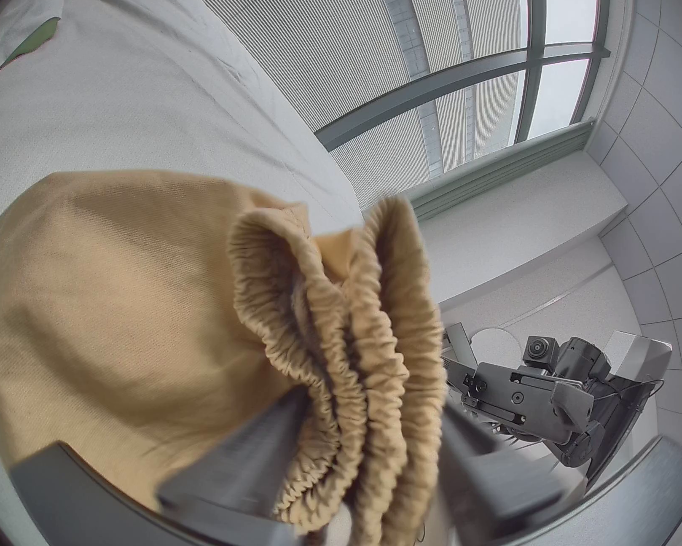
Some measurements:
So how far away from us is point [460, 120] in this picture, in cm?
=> 114.0 centimeters
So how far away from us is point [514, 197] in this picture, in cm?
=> 160.5 centimeters
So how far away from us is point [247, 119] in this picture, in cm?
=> 36.4 centimeters
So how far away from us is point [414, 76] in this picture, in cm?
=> 93.3 centimeters
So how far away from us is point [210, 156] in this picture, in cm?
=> 23.8 centimeters
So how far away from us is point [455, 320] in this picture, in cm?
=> 210.1 centimeters
